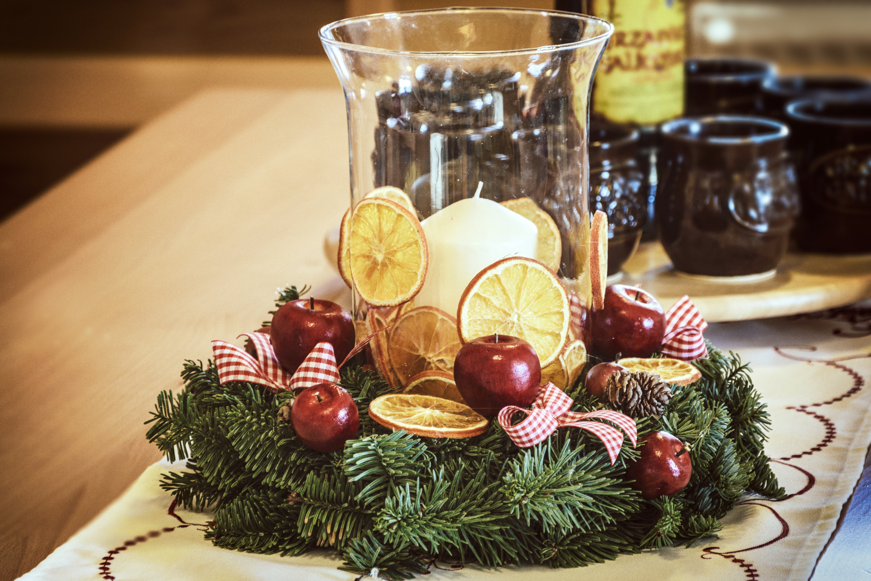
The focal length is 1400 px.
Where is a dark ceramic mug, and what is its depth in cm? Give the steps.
Location: (725, 195)
Endpoints: (724, 115), (727, 275)
Apparent size = sqrt((727 - 724)**2 + (275 - 115)**2) = 160 px
Actual size ~ 12.6 cm
Distance = focal length * actual size / apparent size = 1400 * 12.6 / 160 = 110.2 cm
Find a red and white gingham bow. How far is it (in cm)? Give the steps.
Location: (271, 366)
Endpoints: (215, 364), (382, 329)
Apparent size = sqrt((382 - 215)**2 + (364 - 329)**2) = 171 px
Actual size ~ 10.4 cm
Distance = focal length * actual size / apparent size = 1400 * 10.4 / 171 = 85.1 cm
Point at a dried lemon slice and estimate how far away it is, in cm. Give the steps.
Location: (427, 416)
Endpoints: (369, 407), (486, 425)
Apparent size = sqrt((486 - 369)**2 + (425 - 407)**2) = 118 px
Actual size ~ 6.8 cm
Distance = focal length * actual size / apparent size = 1400 * 6.8 / 118 = 80.7 cm
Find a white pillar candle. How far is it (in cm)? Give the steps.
Location: (470, 246)
Endpoints: (415, 297), (512, 212)
Apparent size = sqrt((512 - 415)**2 + (297 - 212)**2) = 129 px
Actual size ~ 7.8 cm
Distance = focal length * actual size / apparent size = 1400 * 7.8 / 129 = 84.7 cm
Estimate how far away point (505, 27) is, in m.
0.909
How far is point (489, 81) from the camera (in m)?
0.811
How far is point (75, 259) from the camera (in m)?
1.341
